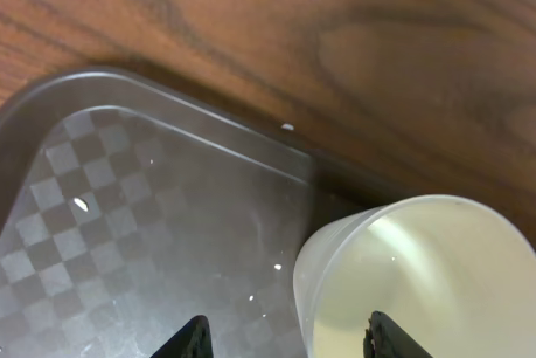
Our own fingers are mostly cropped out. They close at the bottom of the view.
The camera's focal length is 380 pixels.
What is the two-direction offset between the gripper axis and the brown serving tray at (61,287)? Move 10.3 cm left and 3.5 cm down.
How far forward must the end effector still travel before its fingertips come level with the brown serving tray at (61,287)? Around 7.1 cm to go.
